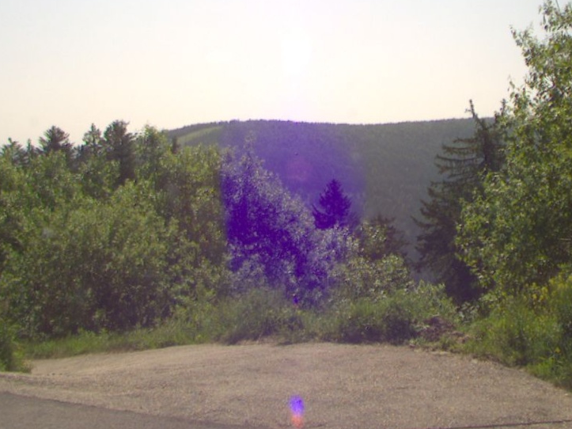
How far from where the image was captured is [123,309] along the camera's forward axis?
1554cm

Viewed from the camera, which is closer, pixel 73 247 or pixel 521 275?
pixel 521 275

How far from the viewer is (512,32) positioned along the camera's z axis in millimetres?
13370

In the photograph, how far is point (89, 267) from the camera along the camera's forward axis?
1588 cm

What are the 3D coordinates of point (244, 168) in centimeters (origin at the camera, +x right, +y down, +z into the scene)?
(-106, -111, 1962)

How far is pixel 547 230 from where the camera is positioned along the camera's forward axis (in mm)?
12165

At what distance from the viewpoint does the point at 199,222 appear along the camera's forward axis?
18.2 meters

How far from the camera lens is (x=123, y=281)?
15023 mm

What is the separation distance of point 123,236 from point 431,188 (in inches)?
1771

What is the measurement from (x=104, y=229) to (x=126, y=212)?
1.17 metres

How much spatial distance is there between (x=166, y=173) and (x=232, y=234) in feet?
6.99

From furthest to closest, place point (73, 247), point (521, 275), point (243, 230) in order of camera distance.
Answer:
point (243, 230) → point (73, 247) → point (521, 275)

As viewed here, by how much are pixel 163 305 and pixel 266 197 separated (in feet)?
13.1

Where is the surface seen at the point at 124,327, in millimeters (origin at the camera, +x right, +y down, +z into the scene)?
(-3322, 2226, 16145)

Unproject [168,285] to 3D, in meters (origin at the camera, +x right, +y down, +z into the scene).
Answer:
(-2.28, 1.31, 15.11)

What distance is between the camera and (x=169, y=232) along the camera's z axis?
16.9 metres

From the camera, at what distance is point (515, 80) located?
41.1 ft

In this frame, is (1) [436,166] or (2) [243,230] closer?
(2) [243,230]

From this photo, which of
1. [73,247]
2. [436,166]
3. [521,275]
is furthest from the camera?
[436,166]

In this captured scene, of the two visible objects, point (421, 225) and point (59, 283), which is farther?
point (421, 225)

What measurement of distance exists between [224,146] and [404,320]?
1170 centimetres

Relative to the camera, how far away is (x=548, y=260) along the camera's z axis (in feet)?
42.8

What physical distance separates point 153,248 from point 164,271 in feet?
4.76
